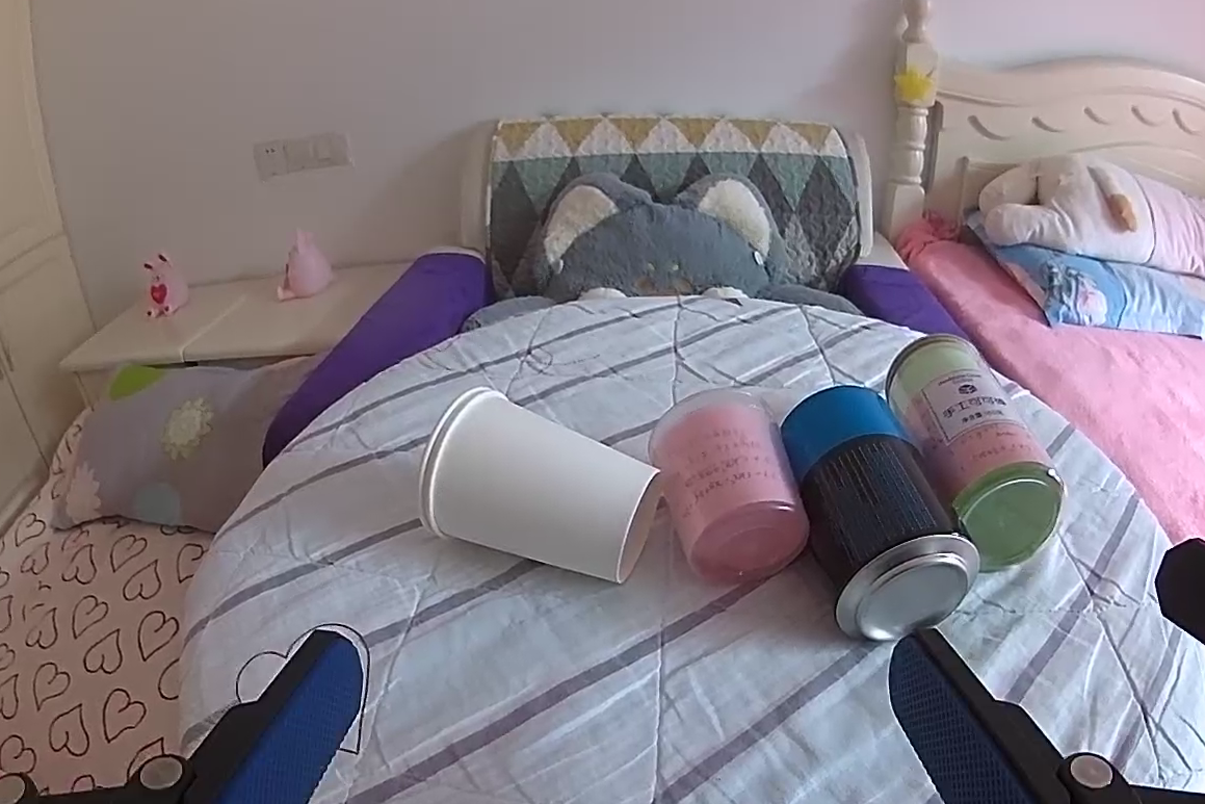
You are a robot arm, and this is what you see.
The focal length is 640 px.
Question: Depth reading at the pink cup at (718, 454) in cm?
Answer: 28 cm

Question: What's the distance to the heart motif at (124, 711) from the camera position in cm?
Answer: 63 cm

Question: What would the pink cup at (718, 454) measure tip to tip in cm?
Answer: 9 cm

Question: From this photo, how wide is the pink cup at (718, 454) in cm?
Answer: 6 cm

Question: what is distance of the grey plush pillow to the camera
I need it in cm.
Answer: 91 cm

